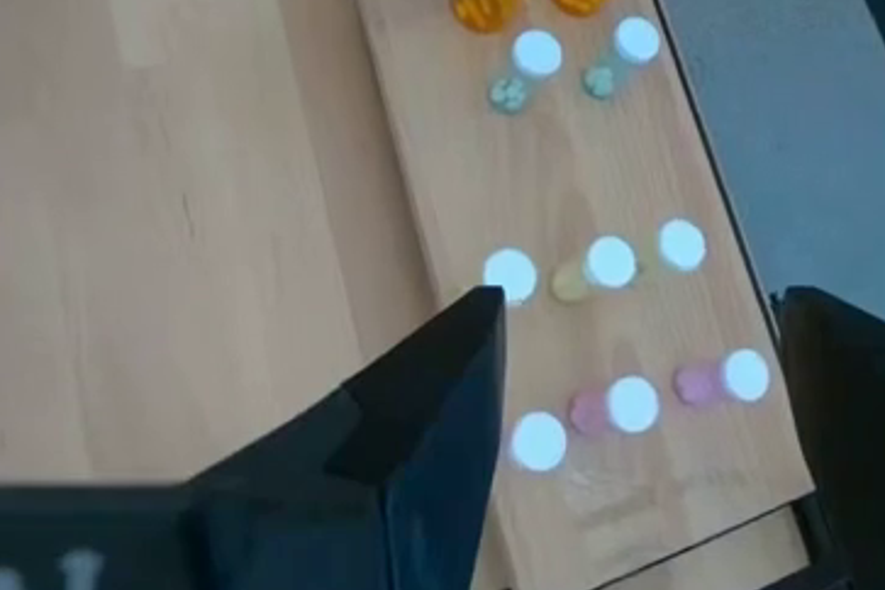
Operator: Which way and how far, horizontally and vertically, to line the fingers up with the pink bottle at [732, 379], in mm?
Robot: Right 81 mm, then down 178 mm.
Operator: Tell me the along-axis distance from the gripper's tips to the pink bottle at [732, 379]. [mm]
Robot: 248 mm.
